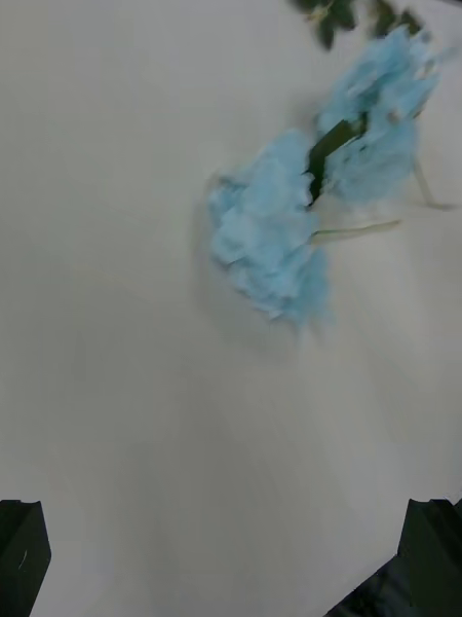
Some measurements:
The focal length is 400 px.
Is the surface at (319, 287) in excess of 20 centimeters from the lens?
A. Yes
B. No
A. Yes
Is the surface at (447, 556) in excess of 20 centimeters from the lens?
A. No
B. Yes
A. No
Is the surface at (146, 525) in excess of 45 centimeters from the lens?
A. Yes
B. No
B. No
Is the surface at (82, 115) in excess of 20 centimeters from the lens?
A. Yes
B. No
A. Yes
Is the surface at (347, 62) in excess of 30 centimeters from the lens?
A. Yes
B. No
A. Yes
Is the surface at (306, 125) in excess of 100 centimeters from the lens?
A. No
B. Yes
A. No
